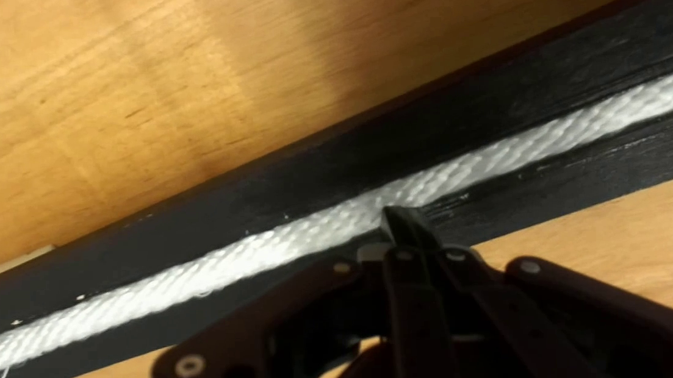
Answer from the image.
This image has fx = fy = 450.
(1) Identify the one closer to the camera: the point at (138, 197) or the table at (396, 29).
Solution: Measured from the camera, the closer of the point at (138, 197) and the table at (396, 29) is the table at (396, 29).
(2) Between the point at (138, 197) and the table at (396, 29), what's the distance?
Solution: Measured in 3D, the distance from the point at (138, 197) to the table at (396, 29) is 6.6in.
(3) What's the distance from my viewpoint to the point at (209, 32)?
Solution: The image puts the point at (209, 32) at a depth of 8.1in.
(4) How much distance lies between the point at (201, 238) and the point at (209, 32), point to point?
Solution: The straight-line distance between the point at (201, 238) and the point at (209, 32) is 3.8in.
(5) How far does the camera sit from the point at (614, 267)?
Solution: The z-distance from the camera to the point at (614, 267) is 10.0in.
(6) Estimate the distance between the camera and the point at (328, 222).
Solution: Seen from the camera, the point at (328, 222) lies at a depth of 7.2in.
